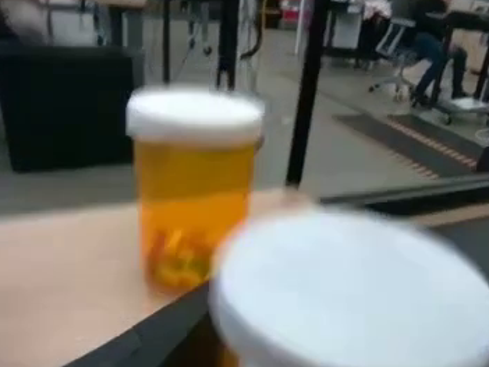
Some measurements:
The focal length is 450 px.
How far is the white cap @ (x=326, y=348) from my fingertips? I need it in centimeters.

4.5 cm

